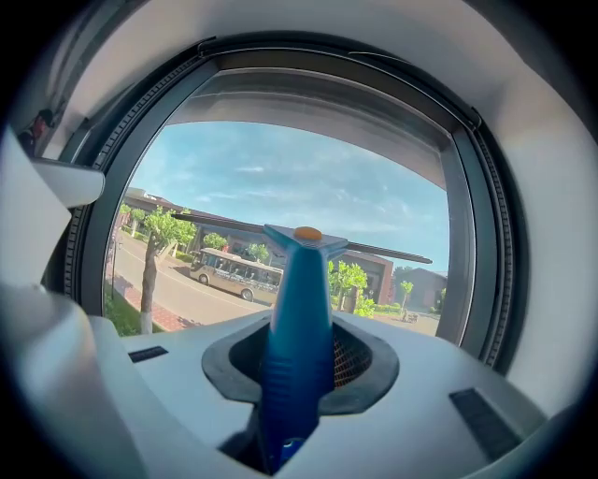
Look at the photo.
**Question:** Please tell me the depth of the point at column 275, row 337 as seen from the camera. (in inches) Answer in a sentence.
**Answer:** The estimated depth of the point at column 275, row 337 from the camera is 2.7 in.

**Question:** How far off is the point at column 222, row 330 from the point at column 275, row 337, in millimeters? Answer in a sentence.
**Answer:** Between the point at column 275, row 337 and the point at column 222, row 330, the distance is 29 mm.

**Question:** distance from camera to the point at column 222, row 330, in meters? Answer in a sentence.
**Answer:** The point at column 222, row 330 appears at a camera distance of 0.063 m.

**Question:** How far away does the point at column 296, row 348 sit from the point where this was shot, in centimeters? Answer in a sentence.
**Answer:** From the viewpoint of this photo, the point at column 296, row 348 is 6.5 cm away.

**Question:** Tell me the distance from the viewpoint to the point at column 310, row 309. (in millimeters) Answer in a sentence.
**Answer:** The point at column 310, row 309 appears at a camera distance of 76 mm.

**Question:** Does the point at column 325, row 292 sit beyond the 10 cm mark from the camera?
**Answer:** no

